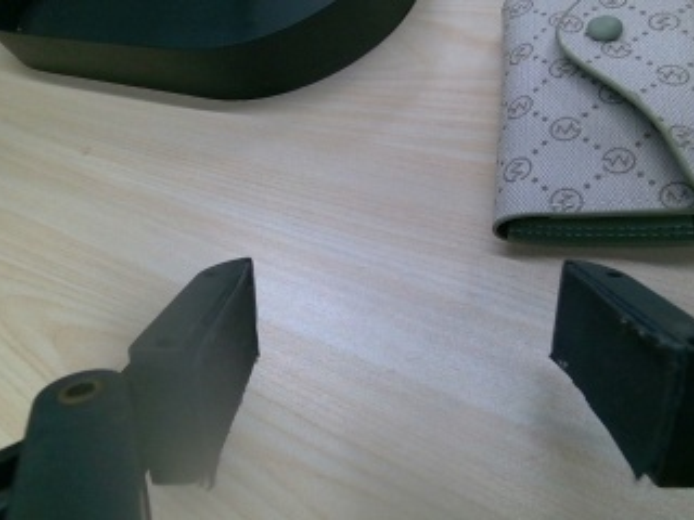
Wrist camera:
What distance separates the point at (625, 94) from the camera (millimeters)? 130
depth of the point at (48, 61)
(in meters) 0.272
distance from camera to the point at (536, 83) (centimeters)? 14.9
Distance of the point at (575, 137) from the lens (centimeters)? 13.5
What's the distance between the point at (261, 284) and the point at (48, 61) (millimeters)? 212
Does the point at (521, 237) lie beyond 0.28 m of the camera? no
